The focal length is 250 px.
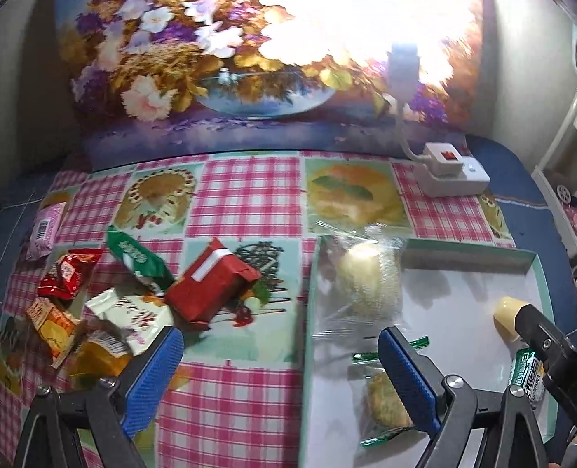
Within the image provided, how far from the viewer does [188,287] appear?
20.0 centimetres

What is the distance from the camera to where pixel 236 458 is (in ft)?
0.460

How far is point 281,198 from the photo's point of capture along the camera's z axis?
28.2 centimetres

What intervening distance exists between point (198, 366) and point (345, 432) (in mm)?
136

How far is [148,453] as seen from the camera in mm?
134

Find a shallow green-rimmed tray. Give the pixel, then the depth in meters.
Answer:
(437, 251), 0.222 meters

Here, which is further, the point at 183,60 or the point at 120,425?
the point at 183,60

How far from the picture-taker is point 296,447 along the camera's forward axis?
14.7 centimetres

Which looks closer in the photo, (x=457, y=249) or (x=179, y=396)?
(x=179, y=396)

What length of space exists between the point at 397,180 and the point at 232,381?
0.957ft

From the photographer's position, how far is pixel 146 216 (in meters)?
0.276

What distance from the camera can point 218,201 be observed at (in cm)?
28.2

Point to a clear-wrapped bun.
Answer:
[371, 281]

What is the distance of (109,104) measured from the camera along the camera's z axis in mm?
266

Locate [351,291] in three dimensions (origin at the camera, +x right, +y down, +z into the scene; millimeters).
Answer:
(46, 41, 175)

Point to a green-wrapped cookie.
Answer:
(387, 401)

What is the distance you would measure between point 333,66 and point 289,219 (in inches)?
7.58

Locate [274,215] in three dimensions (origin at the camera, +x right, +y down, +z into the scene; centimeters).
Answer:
(-1.5, -2.0, 26.9)

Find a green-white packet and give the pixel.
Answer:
(529, 378)

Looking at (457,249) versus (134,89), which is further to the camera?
(134,89)

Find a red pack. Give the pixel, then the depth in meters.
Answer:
(214, 289), 0.199 meters

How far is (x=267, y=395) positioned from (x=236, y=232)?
161 millimetres

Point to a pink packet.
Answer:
(47, 228)
